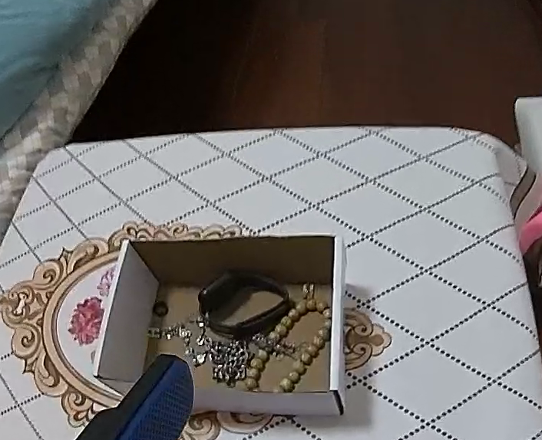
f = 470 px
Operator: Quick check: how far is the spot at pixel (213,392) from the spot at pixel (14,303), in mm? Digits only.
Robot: 286
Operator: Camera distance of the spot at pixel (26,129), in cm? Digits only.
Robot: 61.9
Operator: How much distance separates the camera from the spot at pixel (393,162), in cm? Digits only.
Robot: 46.6
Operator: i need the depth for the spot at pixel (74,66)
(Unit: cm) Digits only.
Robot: 70.8
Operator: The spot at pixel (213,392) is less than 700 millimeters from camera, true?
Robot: yes
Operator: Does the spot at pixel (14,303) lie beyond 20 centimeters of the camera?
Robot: yes
